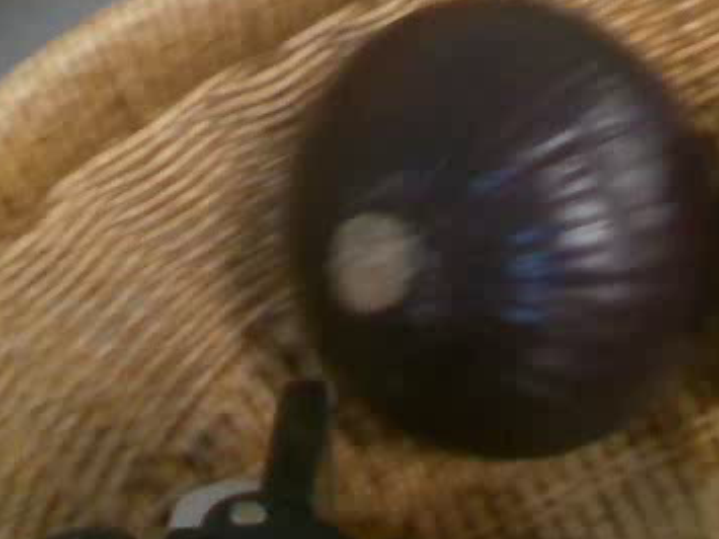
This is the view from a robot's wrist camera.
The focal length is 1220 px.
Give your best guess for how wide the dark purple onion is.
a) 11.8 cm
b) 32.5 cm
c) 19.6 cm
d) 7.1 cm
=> d
